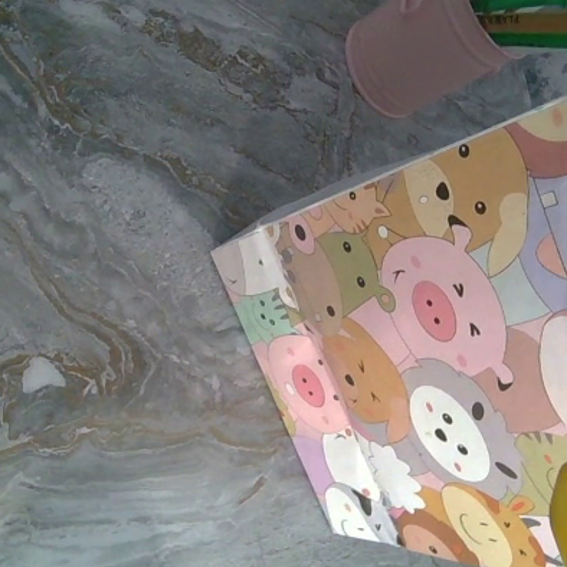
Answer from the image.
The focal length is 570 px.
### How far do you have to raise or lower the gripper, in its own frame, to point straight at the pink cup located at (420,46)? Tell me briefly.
It's 52 millimetres up.

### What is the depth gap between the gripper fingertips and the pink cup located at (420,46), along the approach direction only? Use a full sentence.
To be level with the pink cup located at (420,46), the gripper must still advance 392 millimetres.

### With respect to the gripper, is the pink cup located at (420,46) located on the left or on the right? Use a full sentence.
Relative to my fingers, the pink cup located at (420,46) is on my right.

